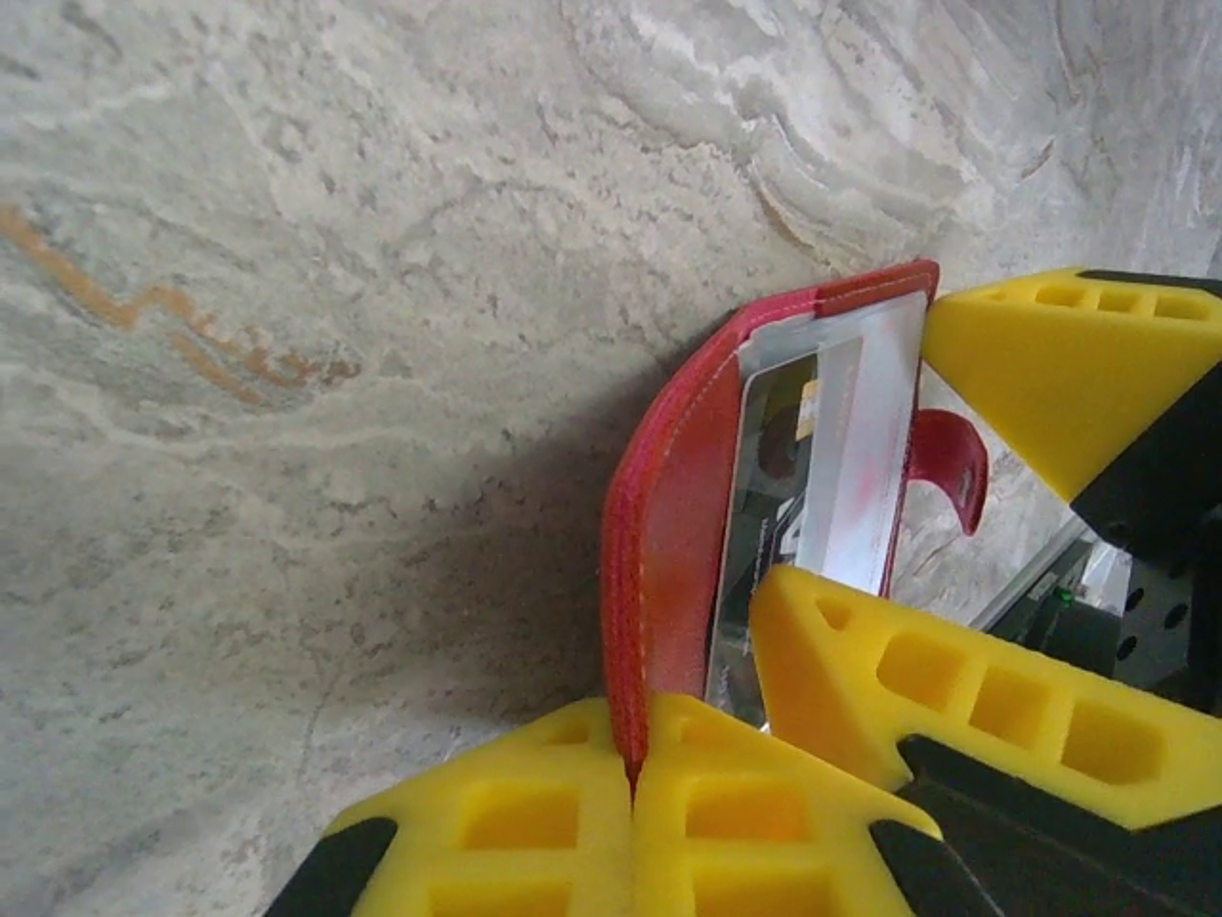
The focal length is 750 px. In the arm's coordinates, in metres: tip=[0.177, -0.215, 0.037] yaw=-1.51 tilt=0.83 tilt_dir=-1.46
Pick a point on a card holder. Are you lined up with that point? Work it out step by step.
Card holder: pixel (669, 545)
Where the gripper would land if it went straight down: (487, 643)
Offset right in the picture ≈ 0.021 m
Offset up in the picture ≈ 0.015 m
Picture right, in the arm's axes = (cos(yaw), sin(yaw)) = (cos(-1.51), sin(-1.51)) = (0.061, -0.998)
Picture up, in the arm's axes = (-sin(yaw), cos(yaw)) = (0.998, 0.061)
Move = offset right × picture right + offset up × picture up = 0.021 × (0.061, -0.998) + 0.015 × (0.998, 0.061) = (0.016, -0.020) m
Goal = tip + move = (0.177, -0.215) + (0.016, -0.020) = (0.193, -0.235) m
Length of the move = √(0.016² + (-0.020)²) = 0.026 m
Lined up (within 0.02 m)? 0.026 ≥ 0.02, so no
